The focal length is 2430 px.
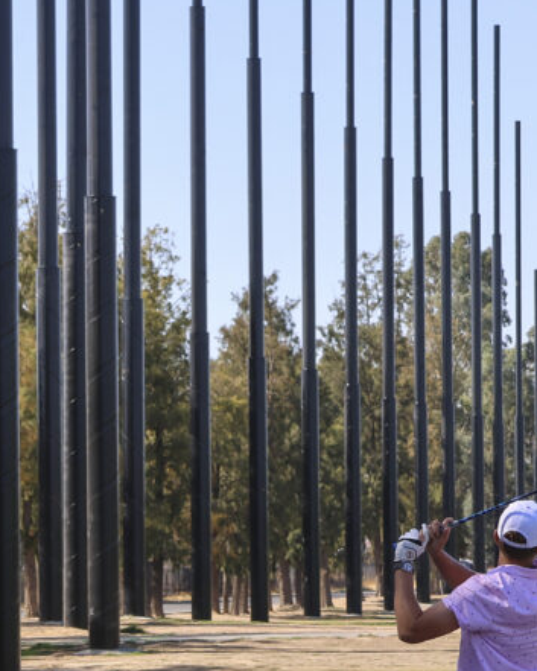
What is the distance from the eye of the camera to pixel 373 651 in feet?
167

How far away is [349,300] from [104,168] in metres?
25.5

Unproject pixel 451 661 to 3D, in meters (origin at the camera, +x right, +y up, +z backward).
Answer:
(3.55, -6.34, -47.06)

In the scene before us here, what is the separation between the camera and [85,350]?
2008 inches

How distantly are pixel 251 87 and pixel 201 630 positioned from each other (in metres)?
14.0

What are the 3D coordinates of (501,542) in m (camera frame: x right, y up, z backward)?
(0.95, -0.84, -9.85)

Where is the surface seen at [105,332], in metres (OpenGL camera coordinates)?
(-3.16, 0.06, -47.19)

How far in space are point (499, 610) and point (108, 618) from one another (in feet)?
126

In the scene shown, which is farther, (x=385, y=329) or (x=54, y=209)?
(x=385, y=329)

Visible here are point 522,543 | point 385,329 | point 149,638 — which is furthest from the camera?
point 385,329

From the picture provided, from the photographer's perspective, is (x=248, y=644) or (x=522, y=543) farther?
(x=248, y=644)

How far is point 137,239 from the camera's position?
191ft

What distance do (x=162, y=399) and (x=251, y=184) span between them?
57.1 ft

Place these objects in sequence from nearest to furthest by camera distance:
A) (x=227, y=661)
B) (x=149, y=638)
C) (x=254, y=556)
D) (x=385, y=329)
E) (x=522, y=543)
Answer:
1. (x=522, y=543)
2. (x=227, y=661)
3. (x=149, y=638)
4. (x=254, y=556)
5. (x=385, y=329)

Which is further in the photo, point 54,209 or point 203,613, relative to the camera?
point 203,613

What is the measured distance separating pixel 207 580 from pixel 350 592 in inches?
462

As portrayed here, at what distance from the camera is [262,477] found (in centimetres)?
6513

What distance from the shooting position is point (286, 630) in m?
62.3

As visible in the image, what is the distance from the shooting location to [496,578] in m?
9.61

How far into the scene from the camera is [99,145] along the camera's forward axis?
47.7 meters

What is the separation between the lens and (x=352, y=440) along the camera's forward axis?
74234 millimetres

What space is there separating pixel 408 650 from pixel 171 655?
6463 millimetres

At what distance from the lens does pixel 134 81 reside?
5502cm
